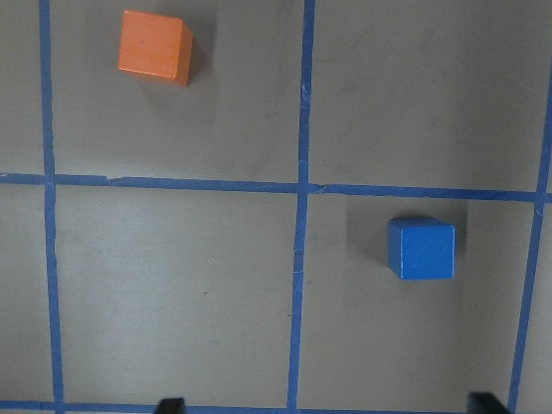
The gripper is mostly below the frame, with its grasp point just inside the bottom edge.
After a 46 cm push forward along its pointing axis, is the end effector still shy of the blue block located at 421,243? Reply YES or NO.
NO
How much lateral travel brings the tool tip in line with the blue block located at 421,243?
The left-right offset of the blue block located at 421,243 with respect to the end effector is 10.4 cm right.
